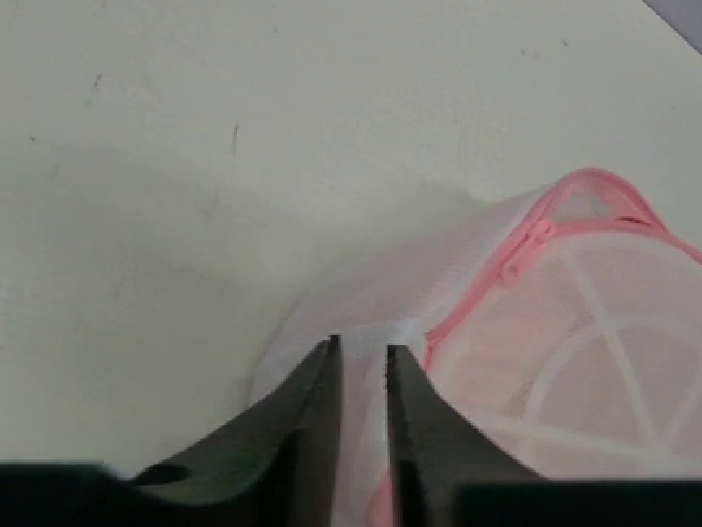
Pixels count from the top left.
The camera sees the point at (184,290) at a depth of 28.2 cm.
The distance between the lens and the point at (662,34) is 58.3 cm.
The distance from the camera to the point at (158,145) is 29.0 cm.
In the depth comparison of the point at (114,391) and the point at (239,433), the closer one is the point at (239,433).
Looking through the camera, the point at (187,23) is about 31.2 cm away.
